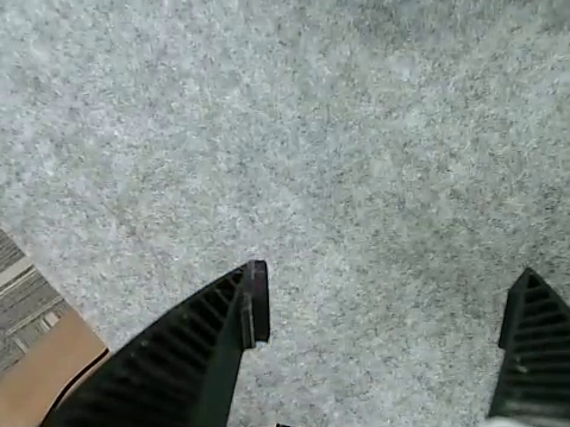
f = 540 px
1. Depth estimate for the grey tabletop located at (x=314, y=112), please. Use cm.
around 19.4 centimetres
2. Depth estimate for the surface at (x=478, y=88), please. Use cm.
around 18.7 centimetres
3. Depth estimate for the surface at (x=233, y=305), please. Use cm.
around 11.5 centimetres
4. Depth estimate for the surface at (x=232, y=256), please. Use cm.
around 21.4 centimetres
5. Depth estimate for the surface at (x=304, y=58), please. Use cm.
around 18.8 centimetres
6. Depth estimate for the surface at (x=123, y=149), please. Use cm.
around 20.4 centimetres
